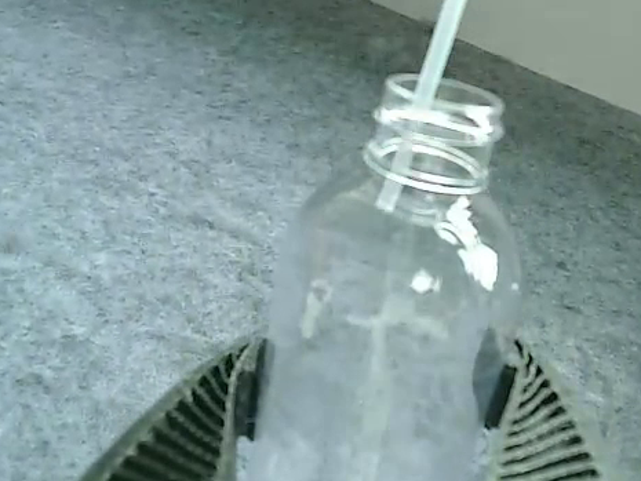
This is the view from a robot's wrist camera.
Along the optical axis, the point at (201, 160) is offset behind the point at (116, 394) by 0.092 metres.
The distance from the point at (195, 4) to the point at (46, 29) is 0.097 metres.
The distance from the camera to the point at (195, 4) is 0.425 metres.
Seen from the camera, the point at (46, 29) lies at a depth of 0.376 metres.
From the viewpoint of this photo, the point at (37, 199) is 0.283 metres away.
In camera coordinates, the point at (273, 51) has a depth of 0.397 metres.
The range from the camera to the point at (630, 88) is 0.422 metres.
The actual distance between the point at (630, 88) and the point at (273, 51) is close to 0.248 metres.
